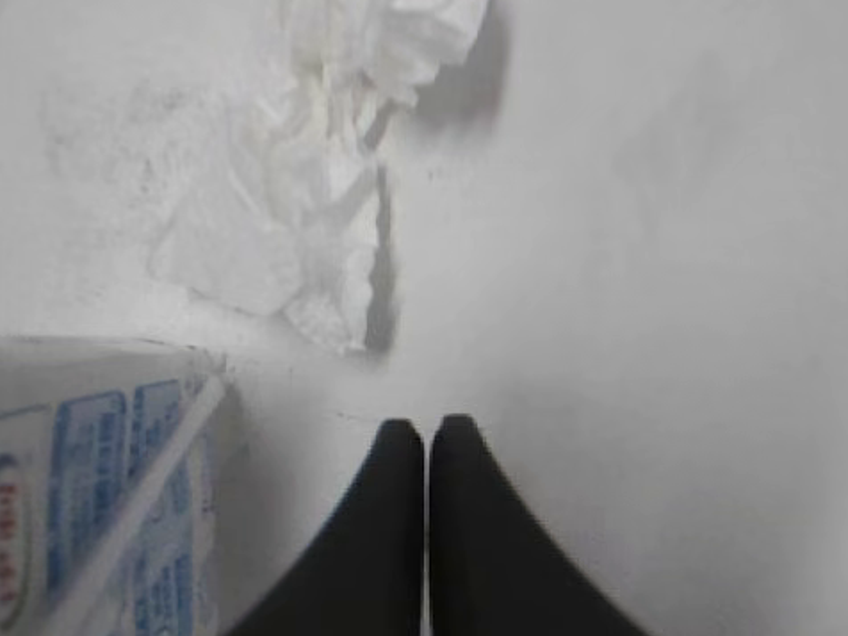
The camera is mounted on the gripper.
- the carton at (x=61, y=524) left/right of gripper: left
